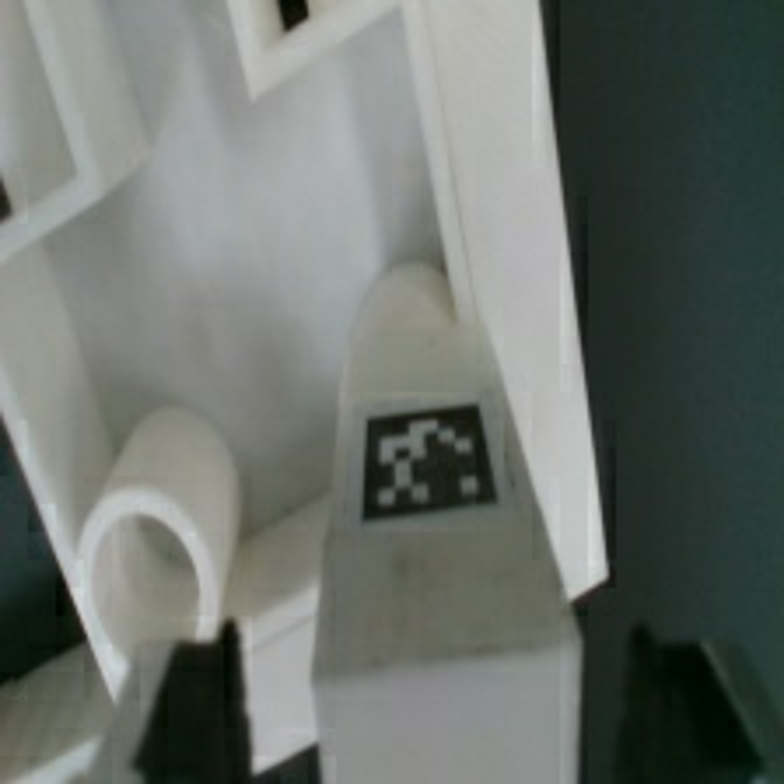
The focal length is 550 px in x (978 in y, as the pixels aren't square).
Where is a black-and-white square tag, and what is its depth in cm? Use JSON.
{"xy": [414, 460], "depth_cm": 9.3}
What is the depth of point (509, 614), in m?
0.068
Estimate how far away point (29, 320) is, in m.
0.135
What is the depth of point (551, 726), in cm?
6.7
